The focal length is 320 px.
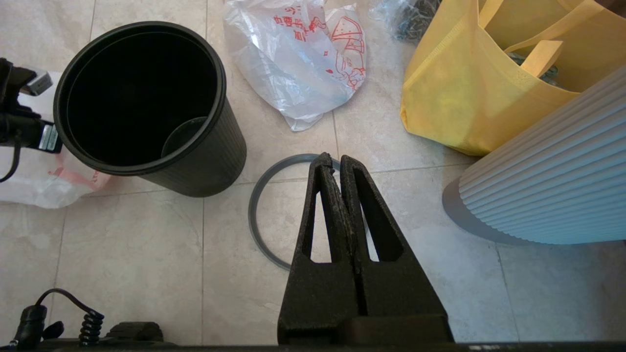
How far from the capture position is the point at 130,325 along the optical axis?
0.529 metres

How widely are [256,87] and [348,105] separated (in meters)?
0.210

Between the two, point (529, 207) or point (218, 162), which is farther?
point (218, 162)

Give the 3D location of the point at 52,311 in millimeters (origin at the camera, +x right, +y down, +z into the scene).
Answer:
(-515, 265, 600)

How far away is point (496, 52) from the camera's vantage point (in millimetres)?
394

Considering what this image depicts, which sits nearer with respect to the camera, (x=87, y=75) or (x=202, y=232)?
(x=87, y=75)

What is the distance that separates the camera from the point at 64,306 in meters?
0.601

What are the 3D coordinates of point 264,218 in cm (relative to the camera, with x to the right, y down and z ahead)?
(-10.2, 8.8, 64.5)

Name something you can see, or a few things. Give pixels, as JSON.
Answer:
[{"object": "hoop", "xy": [256, 195]}]

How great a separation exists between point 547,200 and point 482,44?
223 millimetres

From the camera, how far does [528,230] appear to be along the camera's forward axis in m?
0.496

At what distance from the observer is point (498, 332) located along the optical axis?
59.7 cm

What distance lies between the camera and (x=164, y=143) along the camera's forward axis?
2.232 ft

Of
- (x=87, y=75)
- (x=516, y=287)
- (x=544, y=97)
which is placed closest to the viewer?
(x=544, y=97)

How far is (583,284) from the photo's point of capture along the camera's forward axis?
0.622 m

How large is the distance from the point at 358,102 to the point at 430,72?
0.174m

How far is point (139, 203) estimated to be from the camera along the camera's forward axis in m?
0.655

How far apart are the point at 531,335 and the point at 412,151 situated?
43.3 cm
